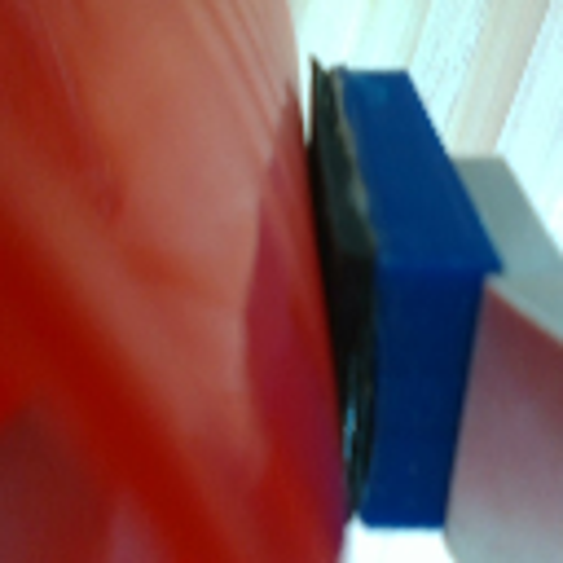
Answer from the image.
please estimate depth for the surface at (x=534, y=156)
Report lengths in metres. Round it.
0.35 metres

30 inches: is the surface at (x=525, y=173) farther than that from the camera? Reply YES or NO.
NO

